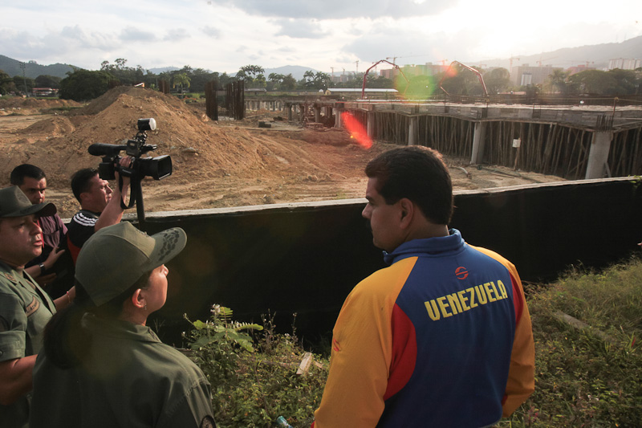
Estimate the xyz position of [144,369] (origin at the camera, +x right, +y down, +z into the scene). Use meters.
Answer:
(-0.55, 0.48, 1.26)

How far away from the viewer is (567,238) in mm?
5547

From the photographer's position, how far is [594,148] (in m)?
14.5

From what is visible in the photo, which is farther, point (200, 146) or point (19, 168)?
point (200, 146)

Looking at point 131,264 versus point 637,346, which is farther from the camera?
point 637,346

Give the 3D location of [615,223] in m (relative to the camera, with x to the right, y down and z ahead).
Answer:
(4.26, 0.14, 5.86)

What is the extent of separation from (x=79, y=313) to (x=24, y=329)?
682mm

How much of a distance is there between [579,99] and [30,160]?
3188 cm

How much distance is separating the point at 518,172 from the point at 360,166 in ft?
24.8

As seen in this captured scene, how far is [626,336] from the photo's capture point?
11.8 feet

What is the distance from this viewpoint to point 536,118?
1752 centimetres

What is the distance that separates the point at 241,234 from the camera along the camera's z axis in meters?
4.12

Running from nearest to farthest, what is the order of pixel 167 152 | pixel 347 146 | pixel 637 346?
pixel 637 346 < pixel 167 152 < pixel 347 146

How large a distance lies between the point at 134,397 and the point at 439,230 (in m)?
1.16

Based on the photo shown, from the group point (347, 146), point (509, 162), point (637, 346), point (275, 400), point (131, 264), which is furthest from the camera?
point (347, 146)

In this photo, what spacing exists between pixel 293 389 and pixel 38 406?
197cm

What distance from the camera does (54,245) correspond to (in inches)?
135

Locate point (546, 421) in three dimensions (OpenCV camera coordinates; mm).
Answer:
(1547, 1423, 2771)

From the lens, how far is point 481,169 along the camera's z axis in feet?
64.5

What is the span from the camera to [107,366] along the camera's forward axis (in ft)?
4.15

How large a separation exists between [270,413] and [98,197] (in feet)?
7.03

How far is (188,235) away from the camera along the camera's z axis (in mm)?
3947

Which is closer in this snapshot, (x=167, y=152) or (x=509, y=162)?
(x=167, y=152)
